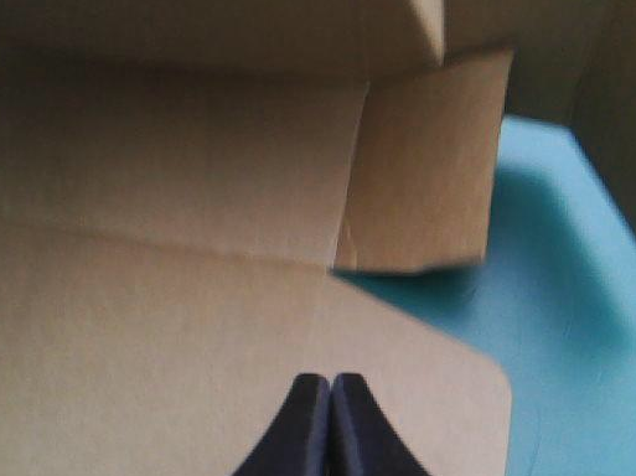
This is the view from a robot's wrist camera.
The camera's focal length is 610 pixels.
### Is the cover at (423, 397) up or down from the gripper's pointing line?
Down

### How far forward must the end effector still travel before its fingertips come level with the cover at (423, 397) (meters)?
About 0.133 m

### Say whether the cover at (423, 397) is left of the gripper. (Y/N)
N

